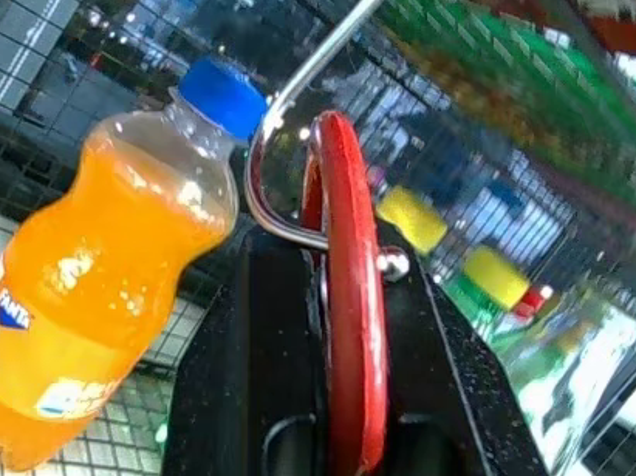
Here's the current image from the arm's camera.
The opener at (352, 309) and the spot at pixel (163, 163) are 14.7 cm apart.
The spot at pixel (48, 407) and the spot at pixel (34, 456) are 2.7 cm apart.
The range from the camera to the opener at (352, 309) is 6.3 cm.
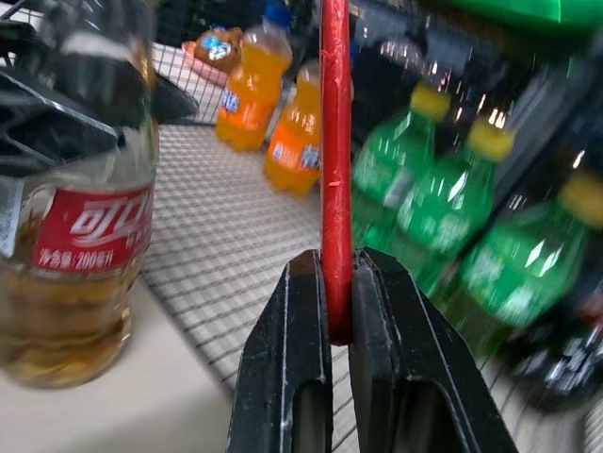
The spot at pixel (414, 305) and the spot at pixel (75, 154) are 10.6 cm apart.
The opener at (335, 161) and the spot at pixel (145, 119) are 8.0 cm apart.
The range from the camera to the opener at (335, 161) is 8.4 cm.
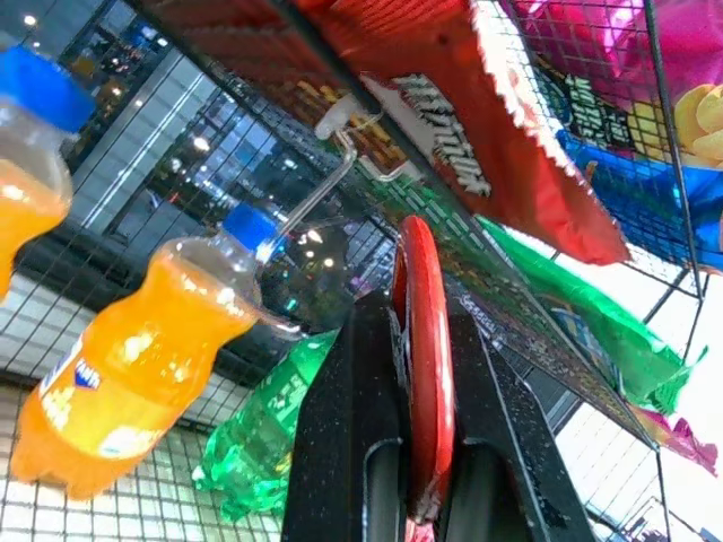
The spot at pixel (712, 223) and the red bottle opener at (427, 361) are 32.4 cm apart.
The spot at pixel (99, 344) and the spot at pixel (144, 427) are 4.5 cm apart.
The range from the camera to the red bottle opener at (427, 361) is 6.1 cm.
